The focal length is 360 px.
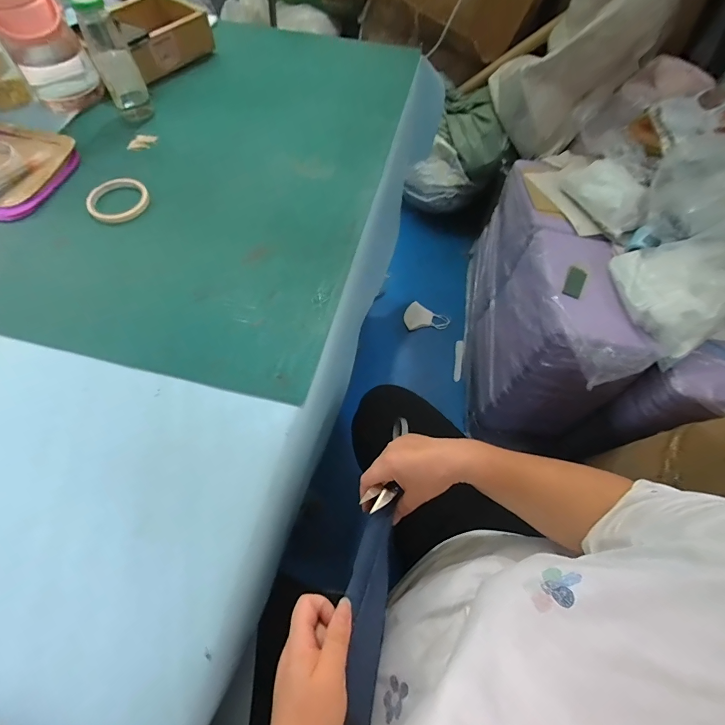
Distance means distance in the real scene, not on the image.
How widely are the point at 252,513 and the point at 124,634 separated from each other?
0.483ft

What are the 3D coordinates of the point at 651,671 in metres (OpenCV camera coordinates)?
(0.159, 0.170, 0.201)

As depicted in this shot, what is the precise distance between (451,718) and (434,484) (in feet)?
0.666

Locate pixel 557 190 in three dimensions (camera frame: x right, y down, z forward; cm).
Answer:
(54.2, -47.9, 101.5)

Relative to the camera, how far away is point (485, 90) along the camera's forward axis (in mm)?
1223

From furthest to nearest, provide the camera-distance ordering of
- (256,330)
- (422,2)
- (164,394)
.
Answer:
(422,2) > (256,330) > (164,394)

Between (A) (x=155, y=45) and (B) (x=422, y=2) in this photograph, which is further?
(B) (x=422, y=2)

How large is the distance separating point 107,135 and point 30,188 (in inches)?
6.50

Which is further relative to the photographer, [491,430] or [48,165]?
[491,430]

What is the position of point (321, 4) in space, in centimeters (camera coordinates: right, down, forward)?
(-14.7, -130.0, 132.4)

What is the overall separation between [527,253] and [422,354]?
1.723ft

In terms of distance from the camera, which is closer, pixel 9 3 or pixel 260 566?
pixel 260 566

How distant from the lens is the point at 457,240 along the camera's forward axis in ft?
5.072

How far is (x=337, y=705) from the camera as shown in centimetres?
28.3

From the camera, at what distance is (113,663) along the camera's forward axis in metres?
0.329

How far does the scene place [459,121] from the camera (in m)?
1.217

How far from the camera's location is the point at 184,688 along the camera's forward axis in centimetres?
32.1

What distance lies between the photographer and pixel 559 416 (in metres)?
1.065

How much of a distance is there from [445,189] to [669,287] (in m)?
0.875

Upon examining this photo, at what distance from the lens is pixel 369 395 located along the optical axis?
73.3 cm

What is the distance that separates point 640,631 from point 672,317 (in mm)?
781

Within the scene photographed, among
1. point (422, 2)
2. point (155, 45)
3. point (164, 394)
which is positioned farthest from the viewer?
point (422, 2)

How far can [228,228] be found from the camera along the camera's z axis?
58.5 centimetres
